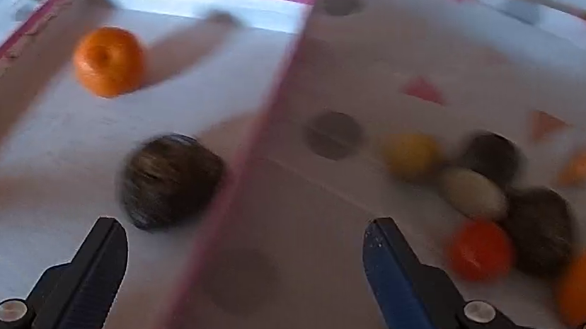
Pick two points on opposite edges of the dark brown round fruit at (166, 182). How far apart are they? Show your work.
Real size ≈ 4.7 cm
Opposite edges: (135, 226), (197, 141)
Apparent size = sqrt((197 - 135)^2 + (226 - 141)^2) = 105 px
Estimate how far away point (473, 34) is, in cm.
26.4
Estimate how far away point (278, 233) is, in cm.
18.9
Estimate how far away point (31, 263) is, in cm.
18.3
